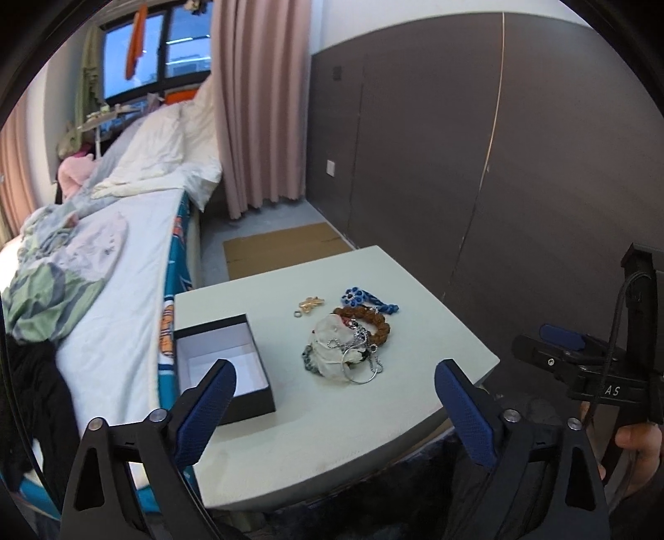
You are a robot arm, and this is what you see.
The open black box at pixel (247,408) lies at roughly 24.3 cm from the camera.
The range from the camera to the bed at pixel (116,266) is 46.1 cm.
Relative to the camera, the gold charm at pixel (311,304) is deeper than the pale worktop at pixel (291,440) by 17.0 cm.
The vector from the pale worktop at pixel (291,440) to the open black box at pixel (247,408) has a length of 6.0 cm.
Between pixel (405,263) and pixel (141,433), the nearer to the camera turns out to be pixel (141,433).
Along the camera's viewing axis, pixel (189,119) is 125.0 cm out.
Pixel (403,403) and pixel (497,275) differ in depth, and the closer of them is pixel (403,403).
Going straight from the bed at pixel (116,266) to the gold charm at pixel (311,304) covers 50.9 cm.
